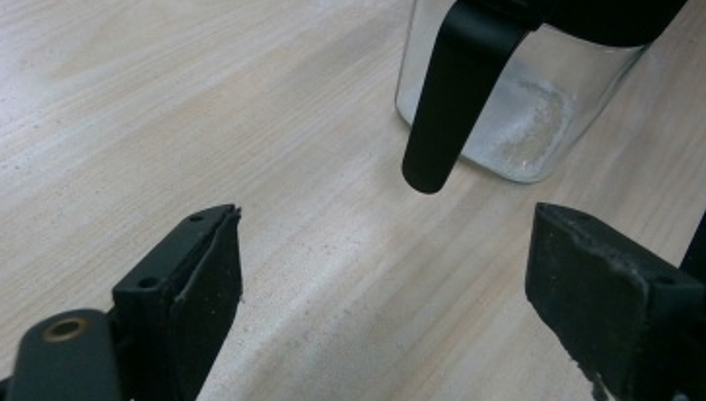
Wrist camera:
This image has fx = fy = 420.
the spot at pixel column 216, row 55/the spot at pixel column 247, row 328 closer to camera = The spot at pixel column 247, row 328
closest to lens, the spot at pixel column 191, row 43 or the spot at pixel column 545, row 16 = The spot at pixel column 545, row 16
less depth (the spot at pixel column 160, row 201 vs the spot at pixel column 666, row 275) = The spot at pixel column 666, row 275
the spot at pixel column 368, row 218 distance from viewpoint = 6 inches
